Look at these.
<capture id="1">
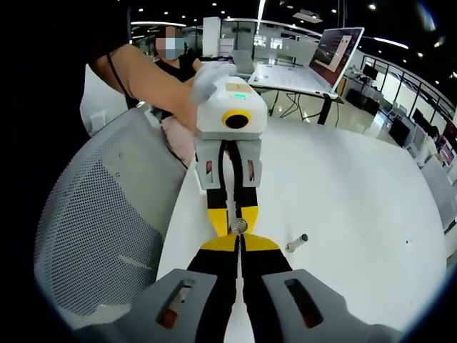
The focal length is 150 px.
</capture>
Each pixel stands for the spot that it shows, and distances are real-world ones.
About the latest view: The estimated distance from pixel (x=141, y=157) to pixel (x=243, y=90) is 19.7 centimetres.
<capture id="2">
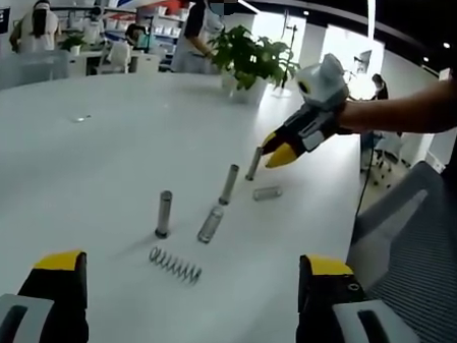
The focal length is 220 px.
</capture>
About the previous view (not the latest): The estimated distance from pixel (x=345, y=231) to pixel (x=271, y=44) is 519.0 centimetres.
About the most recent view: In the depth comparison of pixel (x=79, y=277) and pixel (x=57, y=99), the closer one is pixel (x=79, y=277).
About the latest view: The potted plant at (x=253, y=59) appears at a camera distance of 76.6 centimetres.
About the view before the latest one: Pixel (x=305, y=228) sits 23.0 centimetres from the camera.
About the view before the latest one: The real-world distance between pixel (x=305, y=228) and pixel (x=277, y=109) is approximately 214.4 centimetres.
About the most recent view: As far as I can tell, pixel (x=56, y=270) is 6.9 centimetres from the camera.
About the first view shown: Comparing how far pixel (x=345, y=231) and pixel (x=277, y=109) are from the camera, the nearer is pixel (x=345, y=231).
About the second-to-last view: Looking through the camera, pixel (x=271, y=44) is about 341.7 centimetres away.
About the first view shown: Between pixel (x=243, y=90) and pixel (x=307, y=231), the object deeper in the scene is pixel (x=307, y=231).
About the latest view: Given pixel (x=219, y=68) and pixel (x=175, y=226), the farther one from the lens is pixel (x=219, y=68).
